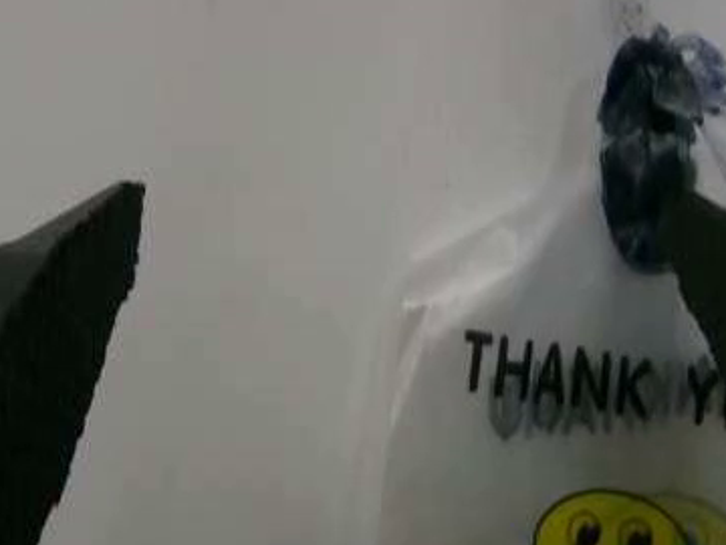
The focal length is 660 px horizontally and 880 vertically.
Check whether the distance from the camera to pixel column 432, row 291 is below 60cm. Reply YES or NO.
YES
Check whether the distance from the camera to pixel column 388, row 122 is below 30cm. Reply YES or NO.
NO
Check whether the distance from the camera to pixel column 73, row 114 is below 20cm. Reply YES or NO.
NO
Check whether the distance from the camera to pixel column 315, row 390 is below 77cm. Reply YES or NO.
YES
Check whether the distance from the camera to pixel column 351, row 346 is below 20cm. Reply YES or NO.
NO
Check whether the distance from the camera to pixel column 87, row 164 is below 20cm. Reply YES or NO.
NO
